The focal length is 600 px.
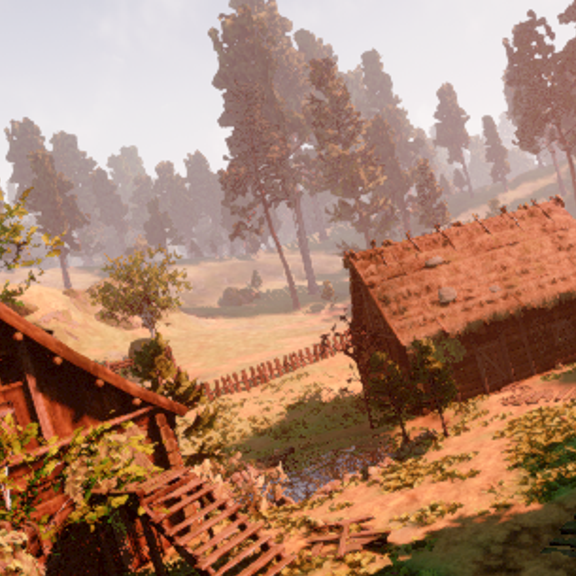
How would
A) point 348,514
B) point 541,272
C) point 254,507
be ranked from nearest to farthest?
point 348,514, point 254,507, point 541,272

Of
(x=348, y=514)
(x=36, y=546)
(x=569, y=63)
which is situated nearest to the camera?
(x=36, y=546)

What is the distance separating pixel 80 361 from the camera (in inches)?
633

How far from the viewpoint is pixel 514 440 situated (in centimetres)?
1737

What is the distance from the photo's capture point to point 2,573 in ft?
27.4

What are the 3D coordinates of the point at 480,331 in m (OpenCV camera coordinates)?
(8.97, 2.02, 26.86)

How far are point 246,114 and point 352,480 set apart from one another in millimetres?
66778

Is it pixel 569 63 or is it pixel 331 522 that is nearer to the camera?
pixel 331 522

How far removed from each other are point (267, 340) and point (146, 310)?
13103 millimetres

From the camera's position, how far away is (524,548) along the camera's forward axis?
10803 mm

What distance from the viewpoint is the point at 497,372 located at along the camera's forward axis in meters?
27.0

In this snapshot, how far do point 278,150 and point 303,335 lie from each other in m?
27.8

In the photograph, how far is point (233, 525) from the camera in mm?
13672

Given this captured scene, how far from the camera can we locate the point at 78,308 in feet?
220

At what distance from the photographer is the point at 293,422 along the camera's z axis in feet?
104

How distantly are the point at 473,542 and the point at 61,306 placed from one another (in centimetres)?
6024

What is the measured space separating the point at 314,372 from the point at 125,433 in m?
23.5

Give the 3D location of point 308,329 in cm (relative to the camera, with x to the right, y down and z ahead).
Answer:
(253, 434, 6267)

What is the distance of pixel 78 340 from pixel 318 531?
5245cm

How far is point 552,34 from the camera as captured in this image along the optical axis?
7208 cm

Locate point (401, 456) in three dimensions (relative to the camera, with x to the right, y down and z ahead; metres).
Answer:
(4.07, 5.90, 20.78)

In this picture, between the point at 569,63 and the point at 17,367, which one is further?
the point at 569,63
